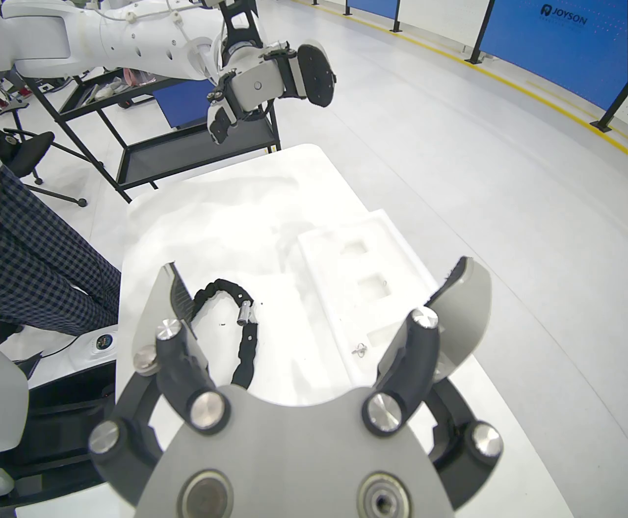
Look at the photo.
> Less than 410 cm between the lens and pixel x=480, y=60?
yep
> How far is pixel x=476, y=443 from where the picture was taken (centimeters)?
Depth: 6.4 cm.
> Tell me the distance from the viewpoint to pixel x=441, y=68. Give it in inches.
83.1 in, roughly.
